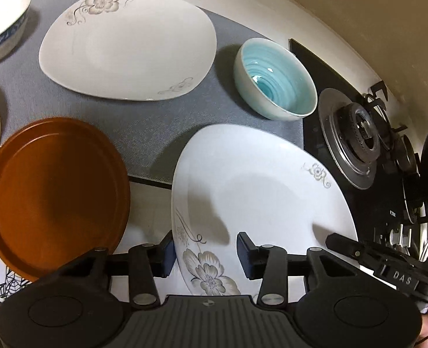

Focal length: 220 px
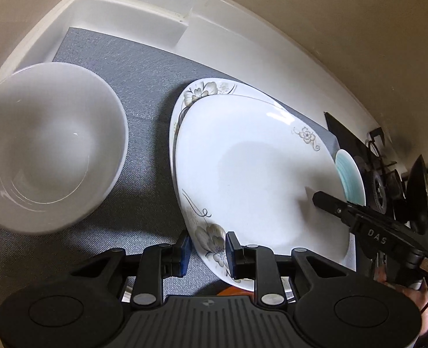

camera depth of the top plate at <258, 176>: 21.7cm
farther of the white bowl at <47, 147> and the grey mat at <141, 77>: The grey mat
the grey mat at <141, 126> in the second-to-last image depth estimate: 20.4cm
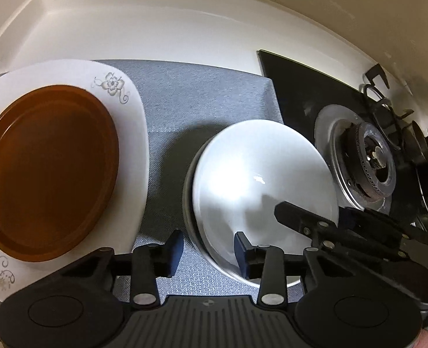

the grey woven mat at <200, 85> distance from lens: 22.0cm
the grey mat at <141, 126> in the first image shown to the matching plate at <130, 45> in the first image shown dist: 11.3cm
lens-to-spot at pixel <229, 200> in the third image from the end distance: 18.1cm
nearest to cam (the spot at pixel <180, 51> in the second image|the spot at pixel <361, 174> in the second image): The spot at pixel <180, 51> in the second image
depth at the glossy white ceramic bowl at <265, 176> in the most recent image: 17.1cm
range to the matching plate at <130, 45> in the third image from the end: 21.4cm
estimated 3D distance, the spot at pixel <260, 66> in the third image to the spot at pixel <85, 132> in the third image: 24.0cm
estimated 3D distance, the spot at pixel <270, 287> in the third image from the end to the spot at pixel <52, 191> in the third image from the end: 18.4cm
